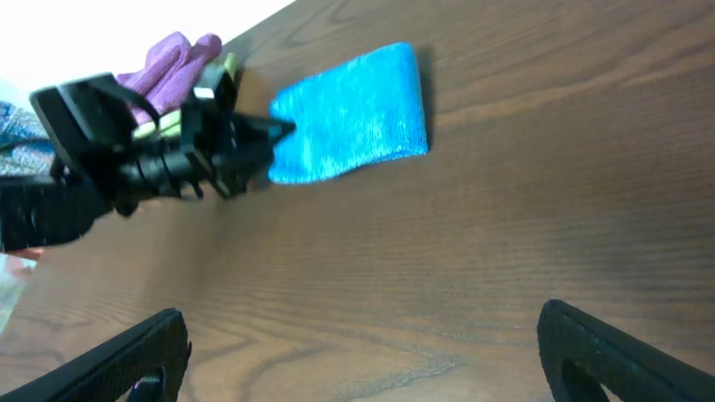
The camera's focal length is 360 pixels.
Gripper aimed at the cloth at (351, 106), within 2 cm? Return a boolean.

True

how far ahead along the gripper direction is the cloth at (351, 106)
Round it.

That'd be 28 cm.

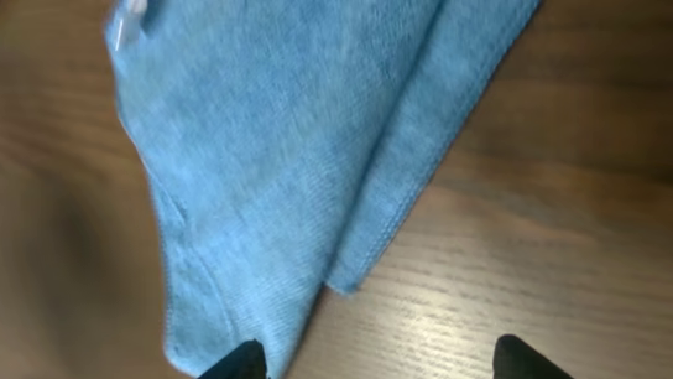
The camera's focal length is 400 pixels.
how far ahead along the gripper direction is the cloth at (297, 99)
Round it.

That'd be 9 cm.

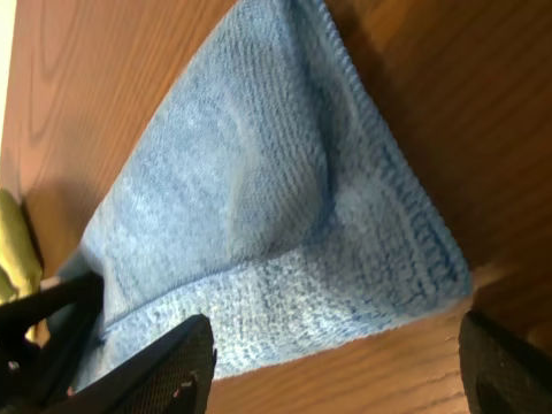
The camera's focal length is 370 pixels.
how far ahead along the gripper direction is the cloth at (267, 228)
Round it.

That'd be 3 cm.

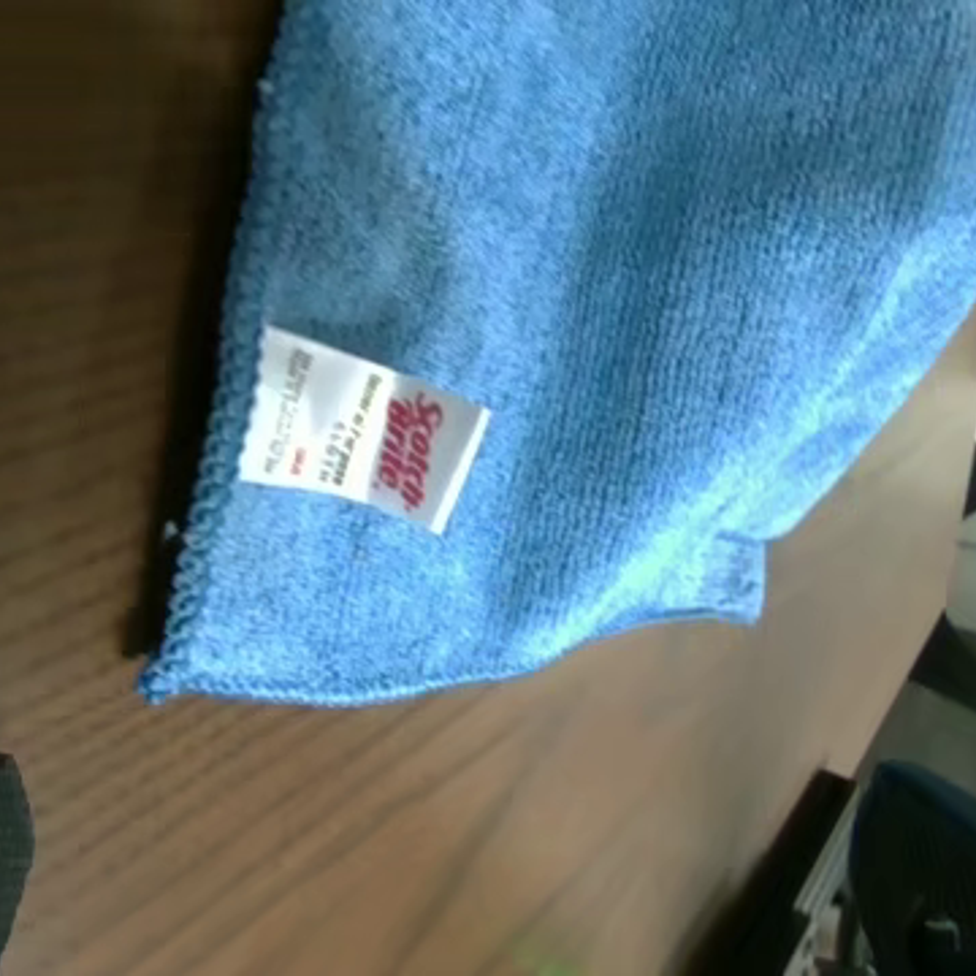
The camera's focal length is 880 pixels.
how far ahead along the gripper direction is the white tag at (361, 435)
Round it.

That'd be 5 cm.

